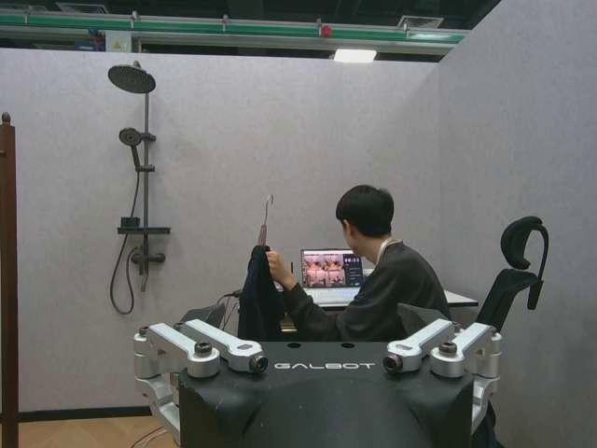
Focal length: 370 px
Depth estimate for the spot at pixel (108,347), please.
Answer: ~83 in
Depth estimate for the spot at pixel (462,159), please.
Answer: ~80 in
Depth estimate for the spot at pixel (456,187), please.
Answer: ~83 in
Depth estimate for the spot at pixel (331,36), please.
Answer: ~152 in
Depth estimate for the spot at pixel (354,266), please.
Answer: ~81 in
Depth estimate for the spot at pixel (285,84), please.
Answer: ~88 in
